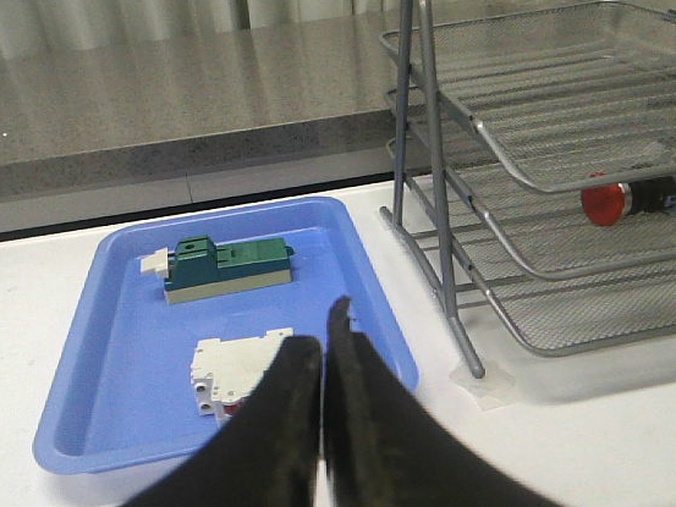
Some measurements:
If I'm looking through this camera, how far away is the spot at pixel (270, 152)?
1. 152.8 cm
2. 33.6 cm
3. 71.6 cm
3
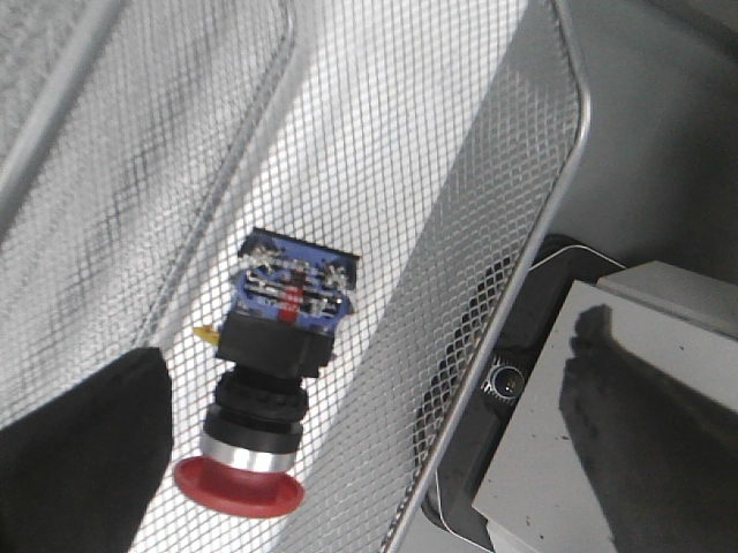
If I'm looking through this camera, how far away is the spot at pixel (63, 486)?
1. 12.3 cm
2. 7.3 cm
2
